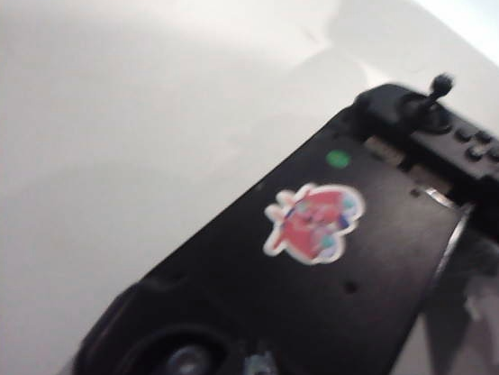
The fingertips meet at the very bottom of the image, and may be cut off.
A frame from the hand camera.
jaw tip to the green light distance:
0.11m
fingertips → the reddish sticker:
0.07m
